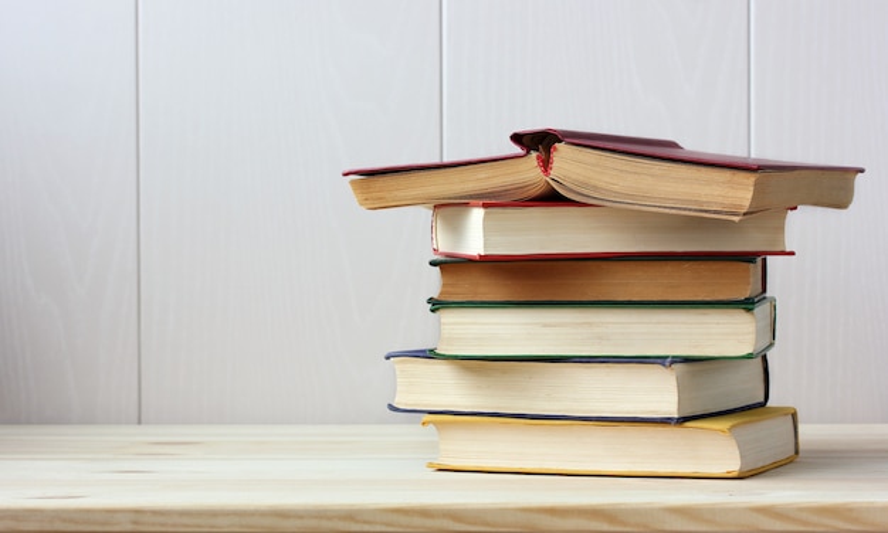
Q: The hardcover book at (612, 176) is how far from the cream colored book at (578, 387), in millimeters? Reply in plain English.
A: Going straight from the cream colored book at (578, 387) to the hardcover book at (612, 176) covers 120 millimeters.
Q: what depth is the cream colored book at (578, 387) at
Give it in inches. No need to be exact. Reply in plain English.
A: Looking through the camera, the cream colored book at (578, 387) is about 37 inches away.
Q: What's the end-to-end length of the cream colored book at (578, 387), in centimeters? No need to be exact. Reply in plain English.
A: Judging from the image, the cream colored book at (578, 387) is about 20 centimeters long.
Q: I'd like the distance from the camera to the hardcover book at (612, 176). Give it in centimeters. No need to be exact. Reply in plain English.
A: The range from the camera to the hardcover book at (612, 176) is 91 centimeters.
